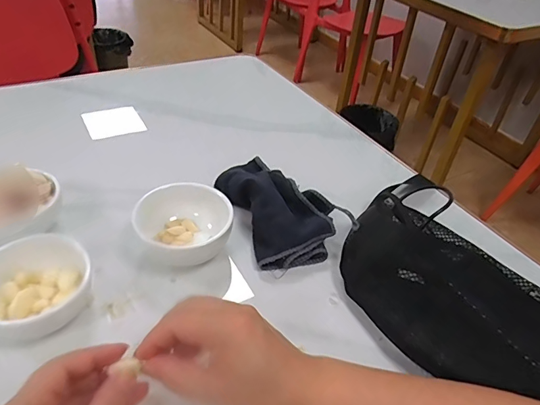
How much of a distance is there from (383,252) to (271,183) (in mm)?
143

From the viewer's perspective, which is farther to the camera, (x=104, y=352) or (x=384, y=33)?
(x=384, y=33)

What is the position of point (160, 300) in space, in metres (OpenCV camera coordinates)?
(-0.103, 0.092, 0.393)

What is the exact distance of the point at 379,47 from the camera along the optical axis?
7.759ft

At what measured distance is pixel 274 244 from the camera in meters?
0.421

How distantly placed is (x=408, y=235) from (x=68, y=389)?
307mm

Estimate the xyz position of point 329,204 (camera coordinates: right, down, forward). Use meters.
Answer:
(0.066, 0.003, 0.456)

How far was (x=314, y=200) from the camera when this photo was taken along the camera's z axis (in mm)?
453

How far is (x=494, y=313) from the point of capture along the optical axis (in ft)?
1.085

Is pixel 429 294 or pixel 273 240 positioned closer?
pixel 429 294

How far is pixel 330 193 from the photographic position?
588 mm

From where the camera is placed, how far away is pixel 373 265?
40.5 cm

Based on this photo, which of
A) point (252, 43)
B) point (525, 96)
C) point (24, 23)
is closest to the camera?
point (24, 23)

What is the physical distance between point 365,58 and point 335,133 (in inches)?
50.75

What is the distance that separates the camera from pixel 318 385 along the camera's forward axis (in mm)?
269

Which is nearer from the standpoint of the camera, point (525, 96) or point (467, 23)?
point (467, 23)

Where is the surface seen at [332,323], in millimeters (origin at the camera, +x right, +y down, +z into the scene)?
(59, 113, 386)

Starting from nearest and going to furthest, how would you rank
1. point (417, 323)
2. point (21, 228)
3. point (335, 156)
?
point (417, 323)
point (21, 228)
point (335, 156)

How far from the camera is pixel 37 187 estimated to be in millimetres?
424

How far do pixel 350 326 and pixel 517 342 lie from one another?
0.134 metres

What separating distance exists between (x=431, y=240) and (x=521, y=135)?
235.8 cm

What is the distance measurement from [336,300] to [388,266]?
0.060 metres

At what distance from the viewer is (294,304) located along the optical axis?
1.300 ft
